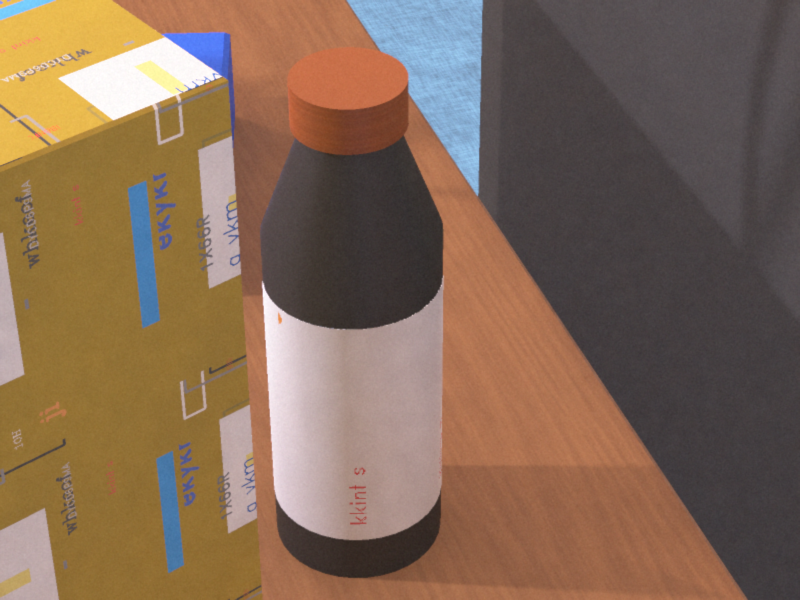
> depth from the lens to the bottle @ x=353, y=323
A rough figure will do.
Around 20 in.
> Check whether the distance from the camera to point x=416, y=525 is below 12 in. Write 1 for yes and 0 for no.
0
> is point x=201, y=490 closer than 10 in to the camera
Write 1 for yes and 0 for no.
0
